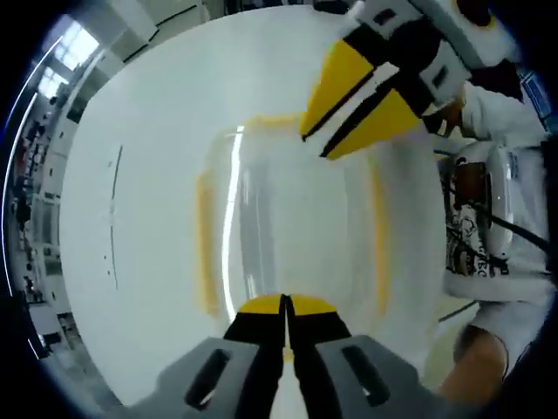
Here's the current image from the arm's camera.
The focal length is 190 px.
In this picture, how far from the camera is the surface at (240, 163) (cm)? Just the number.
22.4
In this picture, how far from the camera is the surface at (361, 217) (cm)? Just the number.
19.9
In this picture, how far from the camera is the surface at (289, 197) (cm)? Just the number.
21.1
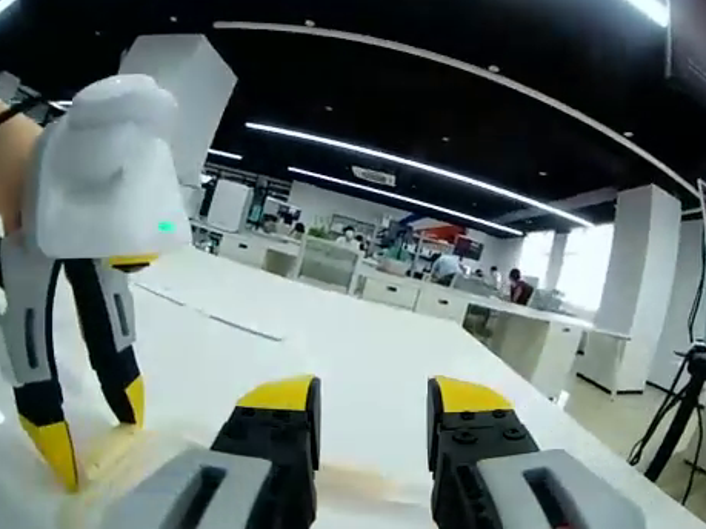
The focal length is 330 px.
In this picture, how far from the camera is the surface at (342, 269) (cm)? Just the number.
231.0
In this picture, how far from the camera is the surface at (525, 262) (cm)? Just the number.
459.6
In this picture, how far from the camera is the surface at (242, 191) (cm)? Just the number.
261.6
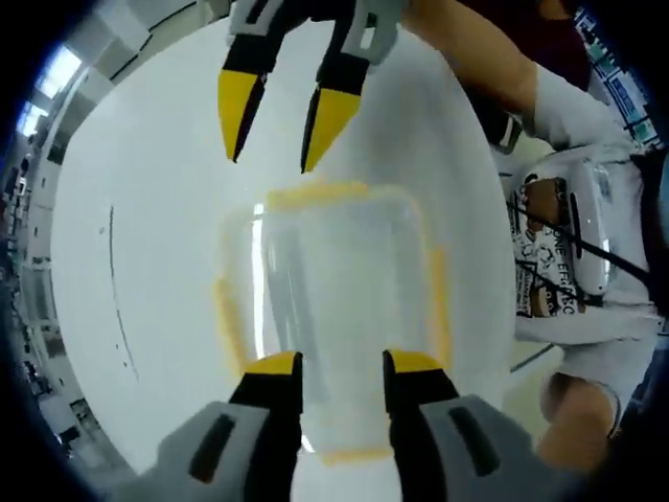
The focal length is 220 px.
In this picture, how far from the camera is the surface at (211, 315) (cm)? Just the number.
20.4
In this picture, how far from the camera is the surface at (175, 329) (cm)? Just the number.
20.3
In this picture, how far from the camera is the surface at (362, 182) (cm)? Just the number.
21.1
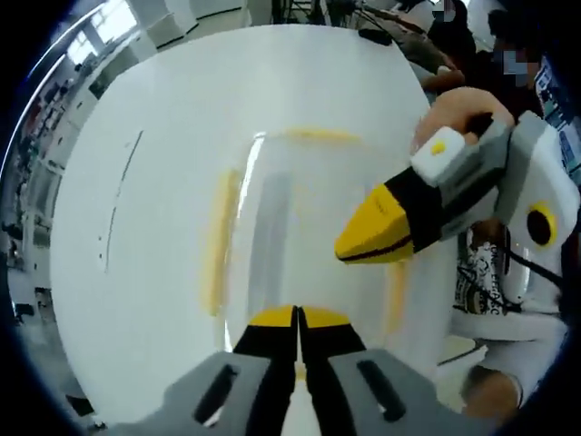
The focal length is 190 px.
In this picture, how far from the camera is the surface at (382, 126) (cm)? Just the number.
28.2
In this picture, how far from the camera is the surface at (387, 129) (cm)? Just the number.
28.0
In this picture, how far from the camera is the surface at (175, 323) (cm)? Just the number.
18.2
